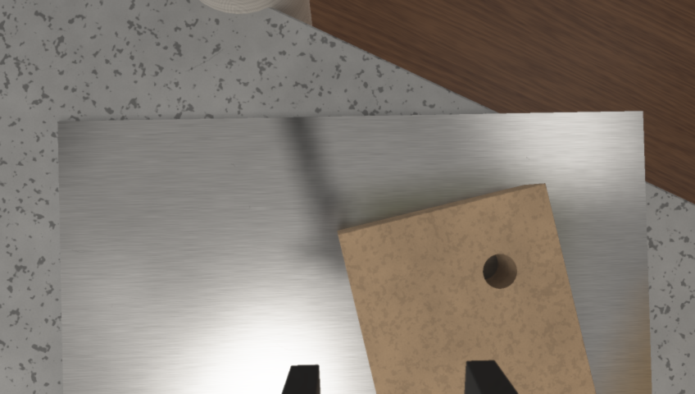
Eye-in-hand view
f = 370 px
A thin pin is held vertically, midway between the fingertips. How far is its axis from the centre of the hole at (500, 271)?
0.090 m
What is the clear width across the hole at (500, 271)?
0.022 m
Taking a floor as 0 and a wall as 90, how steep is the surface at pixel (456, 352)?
0°
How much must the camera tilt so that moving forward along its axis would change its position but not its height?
88°
